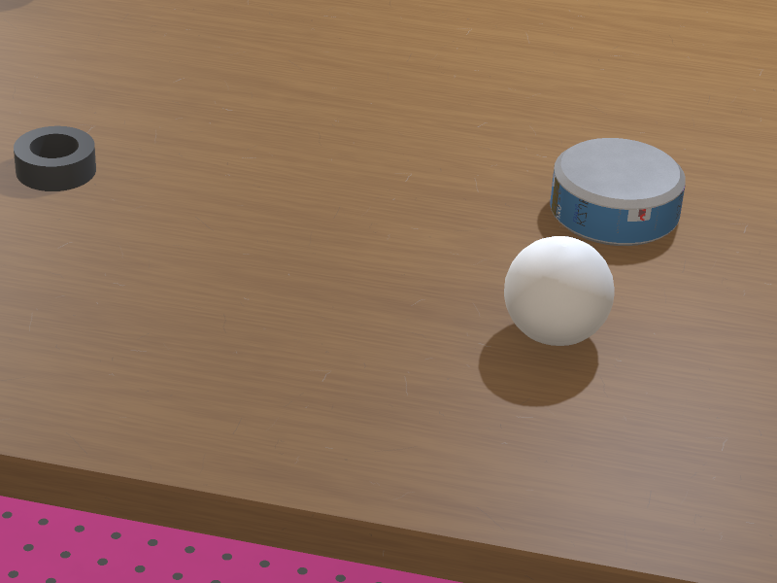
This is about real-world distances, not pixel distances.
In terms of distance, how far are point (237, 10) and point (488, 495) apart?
584 millimetres

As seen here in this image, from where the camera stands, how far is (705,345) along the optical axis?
1.03 m

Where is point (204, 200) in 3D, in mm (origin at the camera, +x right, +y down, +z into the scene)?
(-120, -59, 1135)

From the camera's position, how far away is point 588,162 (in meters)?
1.13

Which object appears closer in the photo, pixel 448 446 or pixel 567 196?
pixel 448 446

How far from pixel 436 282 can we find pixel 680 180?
17.7cm

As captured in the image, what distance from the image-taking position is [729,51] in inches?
52.85

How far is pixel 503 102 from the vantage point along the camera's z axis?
49.60 inches

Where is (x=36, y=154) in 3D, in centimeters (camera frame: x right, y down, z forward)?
(-23.5, -9.2, 115.9)

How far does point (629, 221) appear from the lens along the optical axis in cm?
109.6

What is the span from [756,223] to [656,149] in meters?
0.08

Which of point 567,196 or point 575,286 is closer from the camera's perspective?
point 575,286

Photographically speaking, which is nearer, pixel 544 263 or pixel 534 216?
pixel 544 263

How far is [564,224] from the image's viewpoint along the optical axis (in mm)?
1119

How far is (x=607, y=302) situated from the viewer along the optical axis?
99.4 centimetres

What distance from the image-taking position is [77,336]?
3.310 ft

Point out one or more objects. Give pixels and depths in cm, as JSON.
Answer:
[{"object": "ball", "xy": [558, 291], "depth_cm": 97.9}]

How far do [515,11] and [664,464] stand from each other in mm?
549
